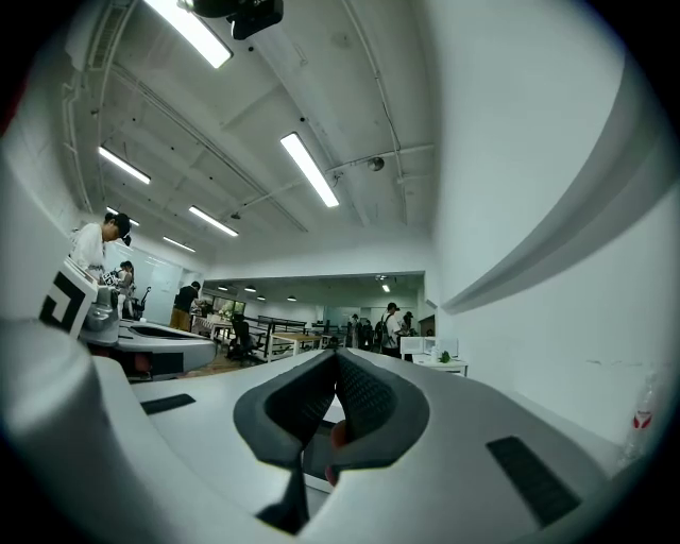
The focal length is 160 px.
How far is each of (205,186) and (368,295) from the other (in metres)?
5.019

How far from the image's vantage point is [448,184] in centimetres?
127.8

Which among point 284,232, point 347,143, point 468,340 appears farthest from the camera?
point 284,232

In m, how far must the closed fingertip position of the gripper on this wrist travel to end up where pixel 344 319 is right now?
4.789

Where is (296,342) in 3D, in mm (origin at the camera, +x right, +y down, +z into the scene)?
(-830, 1496, 3029)

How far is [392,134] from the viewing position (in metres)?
1.320

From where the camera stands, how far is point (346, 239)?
340.9cm

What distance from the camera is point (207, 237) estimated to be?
4.916m

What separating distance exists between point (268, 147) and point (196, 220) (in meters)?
4.083

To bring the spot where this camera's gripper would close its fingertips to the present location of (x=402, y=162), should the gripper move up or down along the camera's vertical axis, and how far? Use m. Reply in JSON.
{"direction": "up", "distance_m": 1.398}

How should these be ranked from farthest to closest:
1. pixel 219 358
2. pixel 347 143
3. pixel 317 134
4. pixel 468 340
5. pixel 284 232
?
pixel 284 232 > pixel 219 358 > pixel 347 143 > pixel 317 134 > pixel 468 340

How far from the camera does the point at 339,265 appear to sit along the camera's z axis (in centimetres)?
328.0

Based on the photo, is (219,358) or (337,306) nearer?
(219,358)

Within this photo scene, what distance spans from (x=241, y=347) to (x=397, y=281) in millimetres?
4384

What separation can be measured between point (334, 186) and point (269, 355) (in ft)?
11.646

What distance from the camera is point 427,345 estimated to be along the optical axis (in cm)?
196.2

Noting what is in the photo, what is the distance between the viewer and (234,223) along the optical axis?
164.06 inches

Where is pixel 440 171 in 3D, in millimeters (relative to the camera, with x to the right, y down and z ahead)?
(1128, -1071, 1443)

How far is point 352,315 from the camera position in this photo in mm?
4665

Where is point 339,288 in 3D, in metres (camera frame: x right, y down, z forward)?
(0.039, 0.591, 4.748)

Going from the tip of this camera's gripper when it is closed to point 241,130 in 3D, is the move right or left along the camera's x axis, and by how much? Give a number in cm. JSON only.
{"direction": "left", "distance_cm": 132.7}

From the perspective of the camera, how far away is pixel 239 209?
272.8 centimetres

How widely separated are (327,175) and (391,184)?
3.208 ft

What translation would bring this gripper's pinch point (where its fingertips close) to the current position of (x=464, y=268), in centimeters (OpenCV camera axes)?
(108.3, -5.6, 105.7)

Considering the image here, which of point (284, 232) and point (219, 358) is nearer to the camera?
point (219, 358)

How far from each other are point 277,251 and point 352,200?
250.3cm
